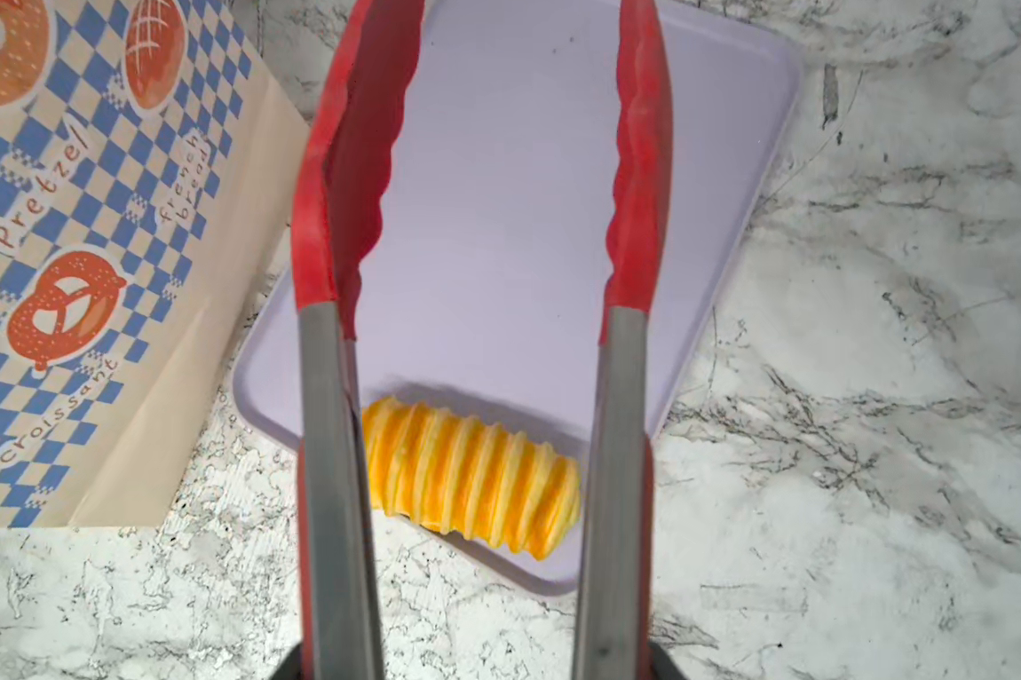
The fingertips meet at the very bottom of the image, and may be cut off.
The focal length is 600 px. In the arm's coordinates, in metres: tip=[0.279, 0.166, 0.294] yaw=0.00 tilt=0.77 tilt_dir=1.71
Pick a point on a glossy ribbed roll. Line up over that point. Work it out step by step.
Glossy ribbed roll: at (465, 478)
Going straight down, the gripper lands at: (532, 568)
Error right in the image ≈ -0.034 m
Error up in the image ≈ 0.047 m
Image right, in the arm's axes = (cos(yaw), sin(yaw)) = (cos(0.00), sin(0.00)) = (1.000, 0.000)
Image up, in the arm's axes = (-sin(yaw), cos(yaw)) = (0.000, 1.000)
Move = error right × image right + error up × image up = -0.034 × (1.000, 0.000) + 0.047 × (0.000, 1.000) = (-0.034, 0.047) m
Target = tip + move = (0.279, 0.166) + (-0.034, 0.047) = (0.245, 0.213) m
Length of the move = √((-0.034)² + 0.047²) = 0.058 m
Already lined up (within 0.02 m)? 0.058 ≥ 0.02, so no
